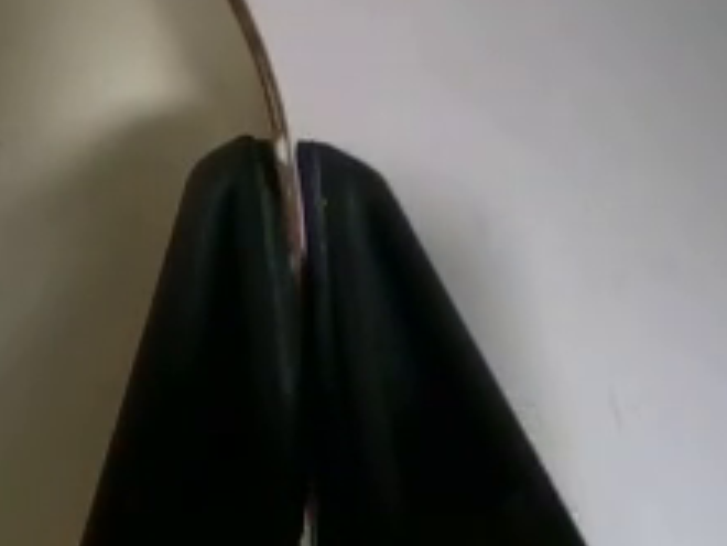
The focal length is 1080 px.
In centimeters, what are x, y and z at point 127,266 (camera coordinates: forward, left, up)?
(15.0, 3.3, 0.1)

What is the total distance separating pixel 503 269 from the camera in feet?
0.511

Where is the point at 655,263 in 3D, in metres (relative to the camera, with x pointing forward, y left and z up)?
(0.155, -0.039, 0.002)

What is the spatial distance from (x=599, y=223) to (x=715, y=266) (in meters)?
0.016

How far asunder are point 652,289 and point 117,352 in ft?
0.243

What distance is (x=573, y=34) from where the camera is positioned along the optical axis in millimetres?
160

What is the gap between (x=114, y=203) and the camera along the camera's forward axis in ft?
0.492

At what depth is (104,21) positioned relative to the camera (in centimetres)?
14.8

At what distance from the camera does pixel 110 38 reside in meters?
0.148

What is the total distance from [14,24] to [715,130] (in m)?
0.100

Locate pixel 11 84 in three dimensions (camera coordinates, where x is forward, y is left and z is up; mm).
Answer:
(152, 52, 27)

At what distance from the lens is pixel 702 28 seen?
0.159m

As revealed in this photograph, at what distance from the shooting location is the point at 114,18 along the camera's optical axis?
0.148m

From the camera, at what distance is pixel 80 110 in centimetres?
15.1

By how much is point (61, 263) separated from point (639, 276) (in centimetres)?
8.1

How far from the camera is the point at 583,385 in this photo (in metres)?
0.153

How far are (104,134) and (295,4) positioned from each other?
3.6 centimetres
